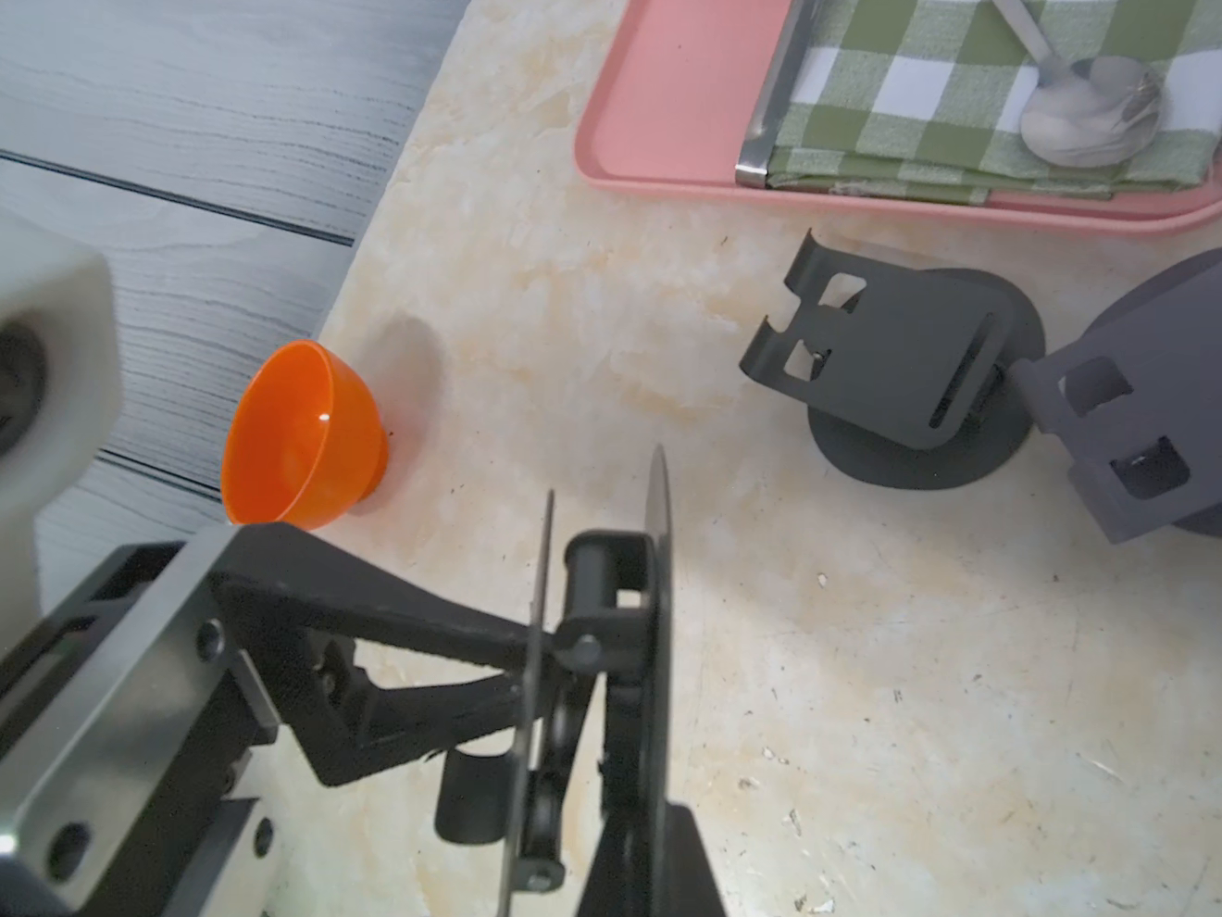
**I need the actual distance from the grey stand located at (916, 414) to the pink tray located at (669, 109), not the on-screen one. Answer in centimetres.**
It comes to 21.9 centimetres.

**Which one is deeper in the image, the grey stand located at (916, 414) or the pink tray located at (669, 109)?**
The pink tray is further away.

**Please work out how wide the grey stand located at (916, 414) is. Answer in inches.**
Best guess: 3.8 inches.

